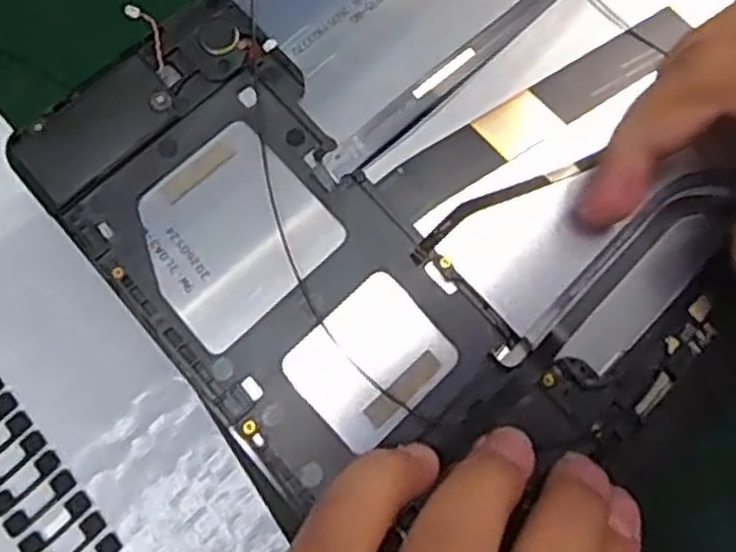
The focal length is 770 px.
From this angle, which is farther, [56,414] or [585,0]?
[56,414]

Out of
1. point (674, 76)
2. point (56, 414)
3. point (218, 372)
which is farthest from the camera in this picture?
point (56, 414)

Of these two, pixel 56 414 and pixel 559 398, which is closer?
pixel 559 398

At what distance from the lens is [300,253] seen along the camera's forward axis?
0.607 ft

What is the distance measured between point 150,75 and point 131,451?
0.347ft

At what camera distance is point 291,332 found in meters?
0.185

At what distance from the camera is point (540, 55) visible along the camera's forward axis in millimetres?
192

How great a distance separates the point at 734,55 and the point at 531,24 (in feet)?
0.185

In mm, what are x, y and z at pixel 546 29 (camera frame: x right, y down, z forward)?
(48, -65, 193)

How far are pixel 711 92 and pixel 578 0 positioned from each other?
54mm

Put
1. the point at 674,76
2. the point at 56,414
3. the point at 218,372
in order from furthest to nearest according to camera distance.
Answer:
the point at 56,414
the point at 218,372
the point at 674,76

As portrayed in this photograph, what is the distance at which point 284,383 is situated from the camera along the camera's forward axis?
7.22 inches

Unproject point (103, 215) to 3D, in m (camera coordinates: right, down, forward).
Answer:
(-0.063, -0.016, 0.188)

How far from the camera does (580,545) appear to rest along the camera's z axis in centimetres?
15.0

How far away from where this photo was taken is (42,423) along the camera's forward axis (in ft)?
0.759

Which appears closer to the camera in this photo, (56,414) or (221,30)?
(221,30)

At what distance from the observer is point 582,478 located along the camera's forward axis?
0.168m

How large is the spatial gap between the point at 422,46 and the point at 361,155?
0.112 ft

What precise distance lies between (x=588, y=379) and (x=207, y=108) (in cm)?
11.2

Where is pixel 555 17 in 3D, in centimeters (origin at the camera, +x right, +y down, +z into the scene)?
(5.0, -6.9, 19.4)

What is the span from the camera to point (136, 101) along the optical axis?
7.45 inches

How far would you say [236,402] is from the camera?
0.182m
